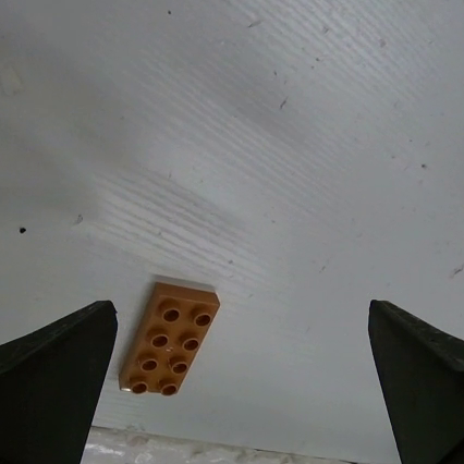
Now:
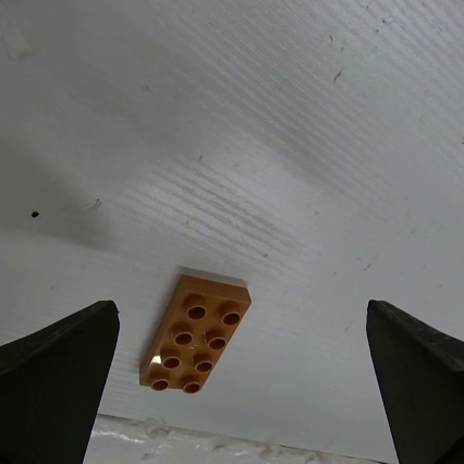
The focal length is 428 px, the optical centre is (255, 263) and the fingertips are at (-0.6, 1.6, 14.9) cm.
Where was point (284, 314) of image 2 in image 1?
[250, 316]
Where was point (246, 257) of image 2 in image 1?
[213, 264]
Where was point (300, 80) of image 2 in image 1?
[251, 108]
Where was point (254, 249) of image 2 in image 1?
[220, 257]
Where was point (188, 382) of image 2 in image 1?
[166, 384]
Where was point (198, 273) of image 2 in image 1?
[171, 281]
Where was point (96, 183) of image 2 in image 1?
[77, 201]
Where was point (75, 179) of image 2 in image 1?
[58, 197]
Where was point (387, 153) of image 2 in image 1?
[330, 167]
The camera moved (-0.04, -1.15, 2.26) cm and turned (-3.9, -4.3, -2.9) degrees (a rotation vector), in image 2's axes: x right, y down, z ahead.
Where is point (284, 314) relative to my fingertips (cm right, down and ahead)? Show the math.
In image 1: (250, 316)
Lens distortion: small
With the camera's turn undone = (250, 316) rotated by (3.9, 4.3, 2.9) degrees = (280, 287)
Parallax in y = 287 - 314 = -27 px
Pixels from centre = 287 - 263 = 24 px
Depth = (focal length × move down - pixels from centre × move ahead) / parallax = (428 × (-1.15) - 24 × 2.26) / (-27) = (-492.2 - 54.24) / (-27) = -546.44 / (-27) = 20.2 cm
Right of the camera = (x - centre x) × depth / focal length = (284 - 255) × 20.2 / 428 = 1.4 cm
Down from the camera = (y - centre y) × depth / focal length = (314 - 263) × 20.2 / 428 = 2.4 cm
Offset = (right, down, depth) - fingertips = (1.4, 2.4, 20.2) - (-0.6, 1.6, 14.9) = (2.0, 0.8, 5.3) cm
Between the fingers? no
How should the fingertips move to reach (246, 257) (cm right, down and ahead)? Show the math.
In image 1: (213, 264)
Lens distortion: small
With the camera's turn undone = (213, 264) rotated by (3.9, 4.3, 2.9) degrees = (246, 234)
Parallax in y = 234 - 257 = -23 px
Pixels from centre = 234 - 263 = -29 px
Depth = (focal length × move down - pixels from centre × move ahead) / parallax = (428 × (-1.15) - (-29) × 2.26) / (-23) = (-492.2 - (-65.54)) / (-23) = -426.66 / (-23) = 18.6 cm
Right of the camera = (x - centre x) × depth / focal length = (246 - 255) × 18.6 / 428 = -0.4 cm
Down from the camera = (y - centre y) × depth / focal length = (257 - 263) × 18.6 / 428 = -0.3 cm
Offset = (right, down, depth) - fingertips = (-0.4, -0.3, 18.6) - (-0.6, 1.6, 14.9) = (0.2, -1.9, 3.7) cm
Between the fingers? no
